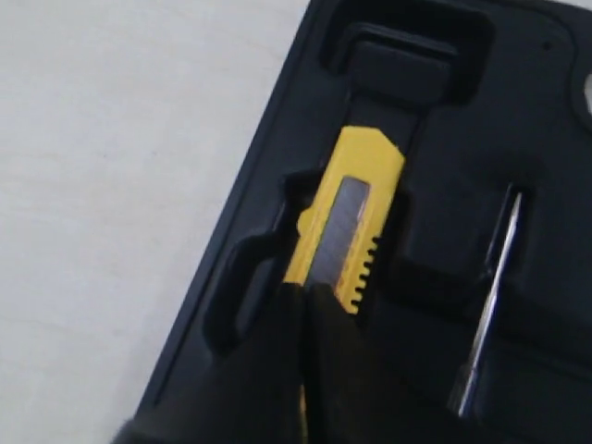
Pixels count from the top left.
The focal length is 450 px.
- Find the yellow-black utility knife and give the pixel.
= [347, 231]
